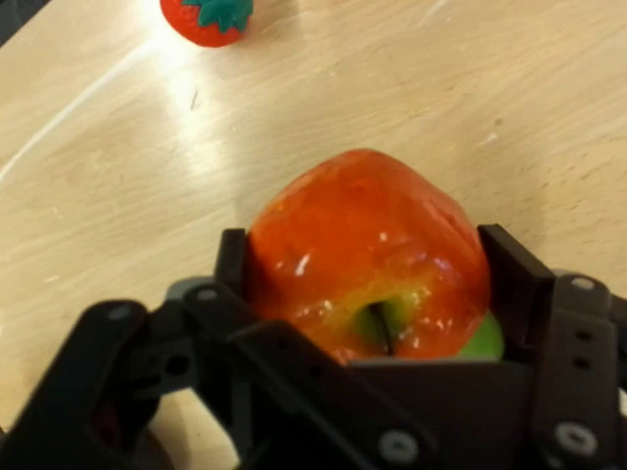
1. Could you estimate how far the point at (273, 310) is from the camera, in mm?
Its depth is about 136 mm.
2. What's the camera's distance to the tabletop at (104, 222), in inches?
Maybe 13.6 in.
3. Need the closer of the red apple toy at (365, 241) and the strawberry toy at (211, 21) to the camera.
The red apple toy.
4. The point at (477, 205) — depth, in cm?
Around 25.5 cm.
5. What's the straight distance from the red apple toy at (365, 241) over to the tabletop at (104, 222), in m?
Looks like 0.270 m.
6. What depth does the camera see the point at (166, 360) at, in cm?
11.1 cm or so.
